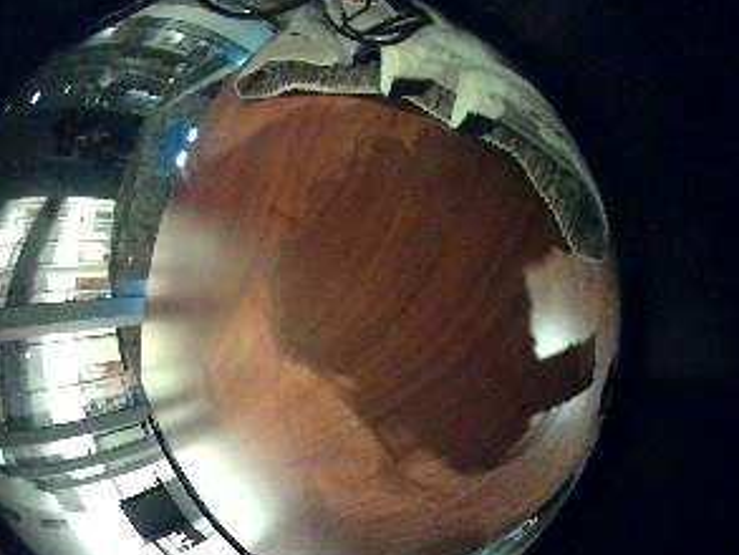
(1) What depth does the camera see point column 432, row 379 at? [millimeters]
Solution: 85 millimeters, roughly.
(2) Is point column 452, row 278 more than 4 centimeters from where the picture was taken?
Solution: yes
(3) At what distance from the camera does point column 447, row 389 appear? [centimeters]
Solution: 8 centimeters, roughly.
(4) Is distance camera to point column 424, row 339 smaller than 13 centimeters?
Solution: yes
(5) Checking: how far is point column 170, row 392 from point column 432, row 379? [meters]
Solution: My estimate is 0.37 meters.
